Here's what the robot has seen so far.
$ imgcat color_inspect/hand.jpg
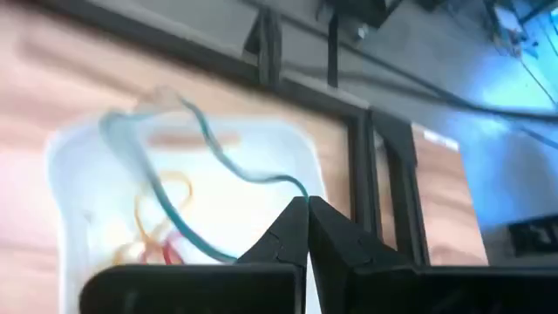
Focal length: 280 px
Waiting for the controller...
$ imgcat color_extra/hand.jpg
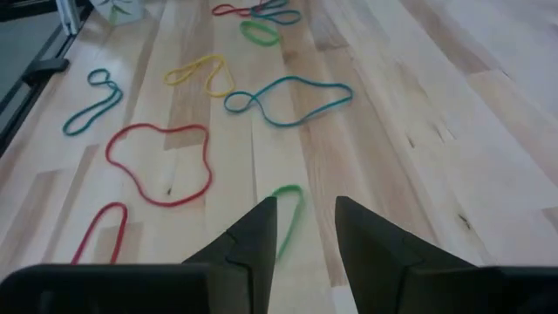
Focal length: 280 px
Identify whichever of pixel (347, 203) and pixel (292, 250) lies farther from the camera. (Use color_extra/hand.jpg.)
Pixel (292, 250)
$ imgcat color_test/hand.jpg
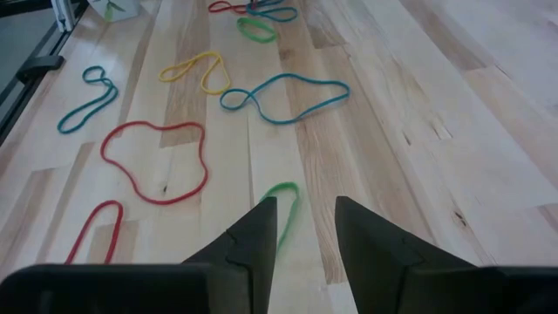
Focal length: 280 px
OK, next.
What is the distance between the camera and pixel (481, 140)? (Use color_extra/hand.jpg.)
About 23.8 centimeters
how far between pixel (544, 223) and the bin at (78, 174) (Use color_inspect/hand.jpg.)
About 222.0 centimeters
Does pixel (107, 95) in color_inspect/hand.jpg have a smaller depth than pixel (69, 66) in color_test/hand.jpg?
Yes
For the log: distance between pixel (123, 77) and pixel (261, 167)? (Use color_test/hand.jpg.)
About 24.1 centimeters
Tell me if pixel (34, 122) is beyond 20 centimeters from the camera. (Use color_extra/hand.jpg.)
Yes
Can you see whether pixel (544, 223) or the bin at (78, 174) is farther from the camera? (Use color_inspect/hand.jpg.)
Pixel (544, 223)
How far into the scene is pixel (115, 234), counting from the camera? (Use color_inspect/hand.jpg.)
About 18.7 centimeters
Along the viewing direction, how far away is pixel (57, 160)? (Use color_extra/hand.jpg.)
About 29.0 centimeters
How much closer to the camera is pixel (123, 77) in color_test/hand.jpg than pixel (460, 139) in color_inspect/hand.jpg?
164.3 centimeters
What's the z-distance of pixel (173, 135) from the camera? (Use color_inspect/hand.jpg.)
About 23.3 centimeters
